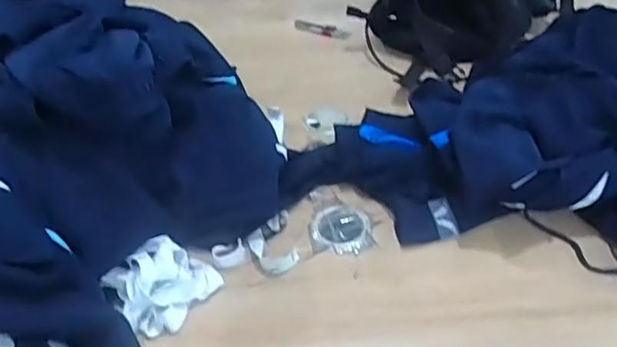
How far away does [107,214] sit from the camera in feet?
1.92

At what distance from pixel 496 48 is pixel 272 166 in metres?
0.43

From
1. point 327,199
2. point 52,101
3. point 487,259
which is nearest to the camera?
point 52,101

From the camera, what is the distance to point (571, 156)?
586mm

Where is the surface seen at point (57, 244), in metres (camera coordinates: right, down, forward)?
(-0.241, 0.068, 0.554)

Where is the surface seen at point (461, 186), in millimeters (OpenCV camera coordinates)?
(166, 14, 624)

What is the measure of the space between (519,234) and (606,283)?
98 mm

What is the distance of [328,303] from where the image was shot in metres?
0.59

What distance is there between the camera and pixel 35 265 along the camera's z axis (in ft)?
1.77

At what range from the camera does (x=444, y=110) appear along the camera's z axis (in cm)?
68.0

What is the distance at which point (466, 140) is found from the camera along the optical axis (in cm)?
63.2

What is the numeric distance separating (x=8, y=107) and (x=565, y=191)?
0.56 m

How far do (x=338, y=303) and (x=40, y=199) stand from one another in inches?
12.17

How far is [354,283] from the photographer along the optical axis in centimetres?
60.4

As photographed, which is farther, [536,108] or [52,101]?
[536,108]

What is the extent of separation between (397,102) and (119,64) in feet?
1.30

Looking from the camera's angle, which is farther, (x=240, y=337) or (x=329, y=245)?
(x=329, y=245)

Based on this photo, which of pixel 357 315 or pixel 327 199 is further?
pixel 327 199

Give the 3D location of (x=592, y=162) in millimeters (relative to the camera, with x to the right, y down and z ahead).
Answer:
(295, -12, 597)

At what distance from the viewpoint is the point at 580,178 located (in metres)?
0.60

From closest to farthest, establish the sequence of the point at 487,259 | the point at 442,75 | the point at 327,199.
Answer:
1. the point at 487,259
2. the point at 327,199
3. the point at 442,75

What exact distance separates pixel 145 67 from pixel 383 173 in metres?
0.29

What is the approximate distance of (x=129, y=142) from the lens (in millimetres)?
570
